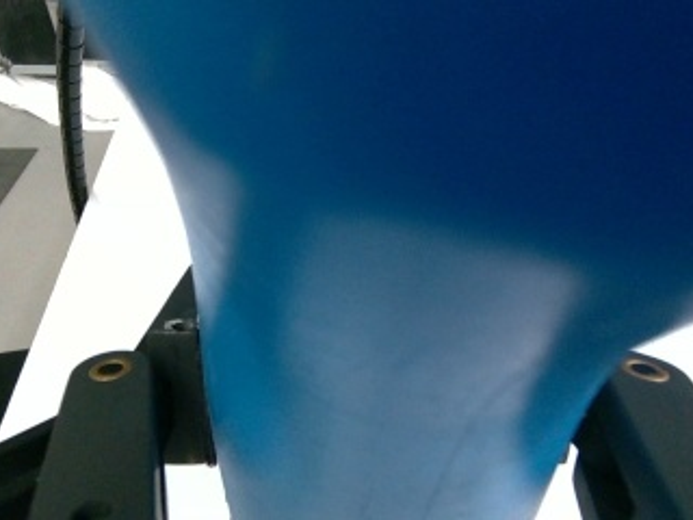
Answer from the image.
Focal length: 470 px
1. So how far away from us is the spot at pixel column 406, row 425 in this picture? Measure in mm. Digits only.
61
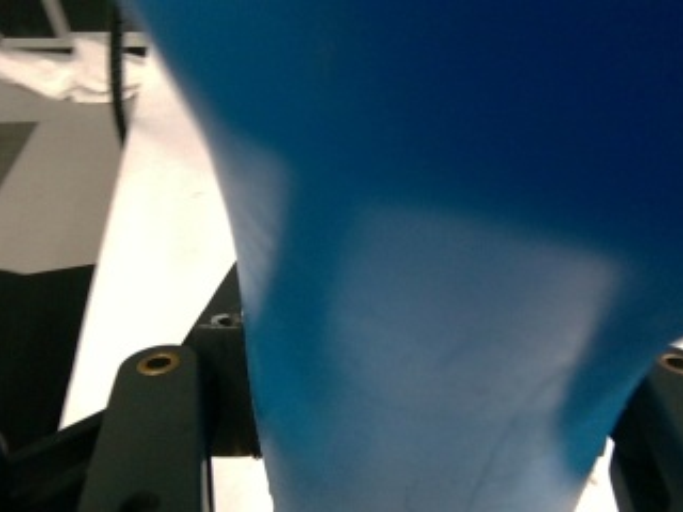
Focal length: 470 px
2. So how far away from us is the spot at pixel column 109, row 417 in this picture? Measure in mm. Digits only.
63
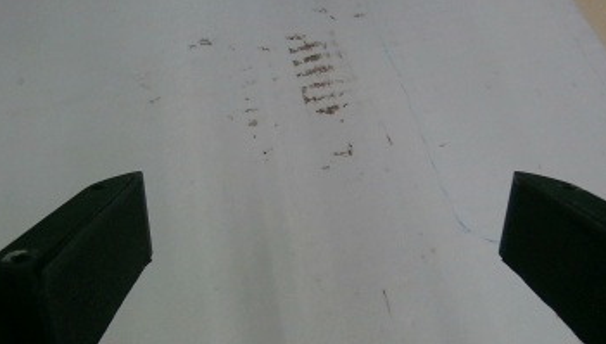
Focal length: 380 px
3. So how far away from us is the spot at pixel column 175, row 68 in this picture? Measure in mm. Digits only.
259
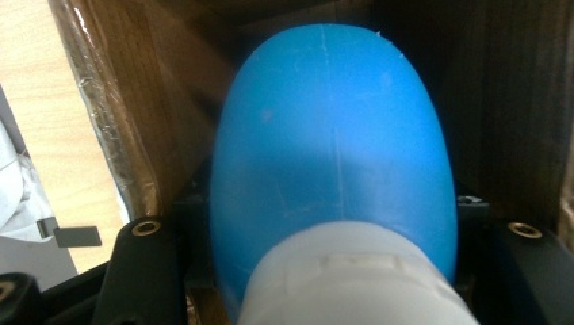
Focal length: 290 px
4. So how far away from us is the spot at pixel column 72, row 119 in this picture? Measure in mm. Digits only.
249
